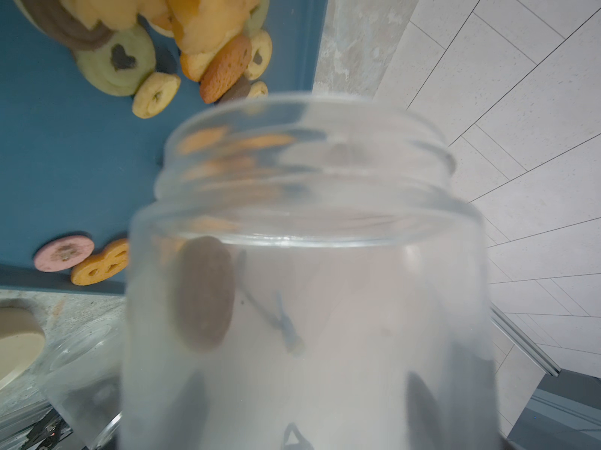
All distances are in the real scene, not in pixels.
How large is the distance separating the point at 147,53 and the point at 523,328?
1.060 metres

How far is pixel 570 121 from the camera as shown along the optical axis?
37.1 centimetres

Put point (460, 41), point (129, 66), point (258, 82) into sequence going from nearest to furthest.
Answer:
1. point (129, 66)
2. point (258, 82)
3. point (460, 41)

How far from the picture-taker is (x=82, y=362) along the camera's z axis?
0.303 meters

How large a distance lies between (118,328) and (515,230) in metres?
0.763

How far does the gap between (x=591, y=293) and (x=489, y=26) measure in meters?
0.560

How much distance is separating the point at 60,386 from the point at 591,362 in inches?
44.76

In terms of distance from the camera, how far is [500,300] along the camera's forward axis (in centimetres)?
74.0

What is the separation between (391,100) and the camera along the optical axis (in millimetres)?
566

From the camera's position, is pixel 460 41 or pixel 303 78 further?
pixel 460 41

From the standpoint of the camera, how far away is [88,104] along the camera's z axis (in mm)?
122

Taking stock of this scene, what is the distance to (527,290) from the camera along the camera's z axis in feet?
2.096

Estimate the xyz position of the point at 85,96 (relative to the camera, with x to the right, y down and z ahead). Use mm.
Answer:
(-96, -54, 118)

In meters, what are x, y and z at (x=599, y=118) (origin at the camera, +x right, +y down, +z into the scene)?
(0.420, -0.140, 0.347)

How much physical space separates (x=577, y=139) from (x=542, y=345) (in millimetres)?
676

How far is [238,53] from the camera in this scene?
148 mm

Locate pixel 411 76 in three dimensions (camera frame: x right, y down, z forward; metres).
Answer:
(0.218, -0.271, 0.498)

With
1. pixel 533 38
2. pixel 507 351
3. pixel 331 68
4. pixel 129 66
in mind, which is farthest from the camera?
pixel 507 351

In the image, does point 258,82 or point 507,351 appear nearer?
point 258,82

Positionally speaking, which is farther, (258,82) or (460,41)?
(460,41)

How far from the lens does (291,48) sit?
0.680ft

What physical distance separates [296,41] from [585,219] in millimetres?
582

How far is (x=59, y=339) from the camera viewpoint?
0.786 ft
